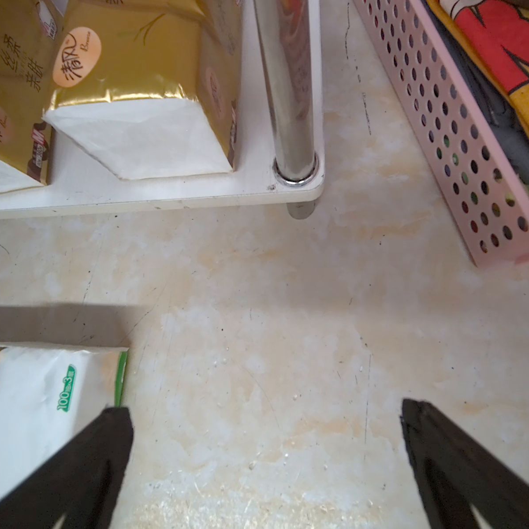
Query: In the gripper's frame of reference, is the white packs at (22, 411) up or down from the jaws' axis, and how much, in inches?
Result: down by 3.4
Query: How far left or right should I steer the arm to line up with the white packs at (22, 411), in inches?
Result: left by 6.5
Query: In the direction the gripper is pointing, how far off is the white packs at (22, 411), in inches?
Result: 2.9
